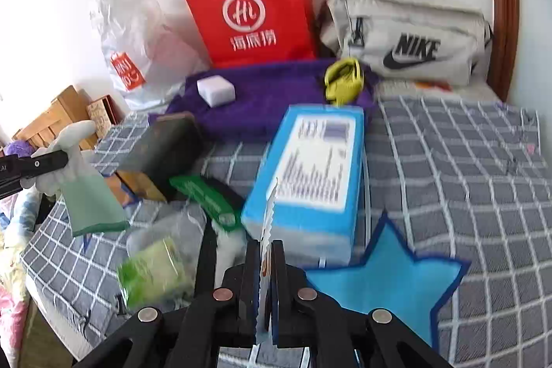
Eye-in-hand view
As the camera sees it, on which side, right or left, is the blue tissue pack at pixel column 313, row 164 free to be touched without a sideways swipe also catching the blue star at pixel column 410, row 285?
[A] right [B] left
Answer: [B] left
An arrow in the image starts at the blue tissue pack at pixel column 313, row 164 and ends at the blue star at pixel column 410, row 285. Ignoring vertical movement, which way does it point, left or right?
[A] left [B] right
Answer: [B] right
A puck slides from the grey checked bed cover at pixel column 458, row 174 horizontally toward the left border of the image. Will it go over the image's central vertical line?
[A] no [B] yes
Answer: [B] yes
